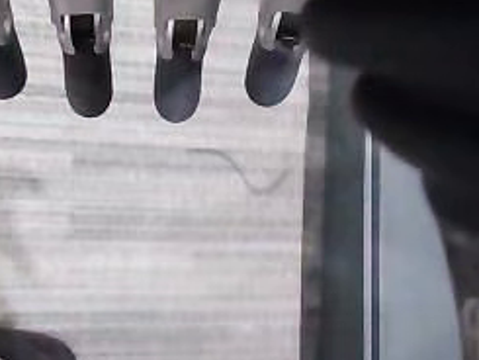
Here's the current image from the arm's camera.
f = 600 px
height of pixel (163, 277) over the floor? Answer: 0 centimeters
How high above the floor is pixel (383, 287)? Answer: 15 centimeters
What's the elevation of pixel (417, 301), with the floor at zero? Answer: 15 centimeters
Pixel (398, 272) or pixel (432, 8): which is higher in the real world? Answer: Pixel (432, 8)
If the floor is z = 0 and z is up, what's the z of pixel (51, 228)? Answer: 0 centimeters
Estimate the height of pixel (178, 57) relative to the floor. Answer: 43 centimeters
